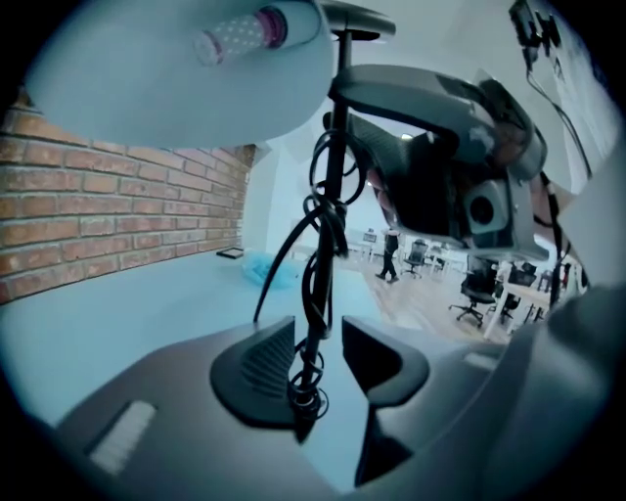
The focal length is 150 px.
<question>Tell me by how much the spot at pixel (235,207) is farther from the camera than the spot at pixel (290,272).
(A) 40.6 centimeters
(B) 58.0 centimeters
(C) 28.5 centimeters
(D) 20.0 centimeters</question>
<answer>C</answer>
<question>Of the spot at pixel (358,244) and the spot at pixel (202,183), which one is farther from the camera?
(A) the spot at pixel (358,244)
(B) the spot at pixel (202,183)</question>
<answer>A</answer>
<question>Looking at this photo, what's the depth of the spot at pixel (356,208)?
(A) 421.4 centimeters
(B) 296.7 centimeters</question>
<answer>A</answer>
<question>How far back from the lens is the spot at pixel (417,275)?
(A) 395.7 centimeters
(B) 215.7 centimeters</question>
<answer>A</answer>
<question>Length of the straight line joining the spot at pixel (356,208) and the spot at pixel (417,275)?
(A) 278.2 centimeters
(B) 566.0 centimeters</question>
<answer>A</answer>
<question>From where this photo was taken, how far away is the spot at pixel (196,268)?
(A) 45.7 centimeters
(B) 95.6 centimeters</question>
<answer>A</answer>
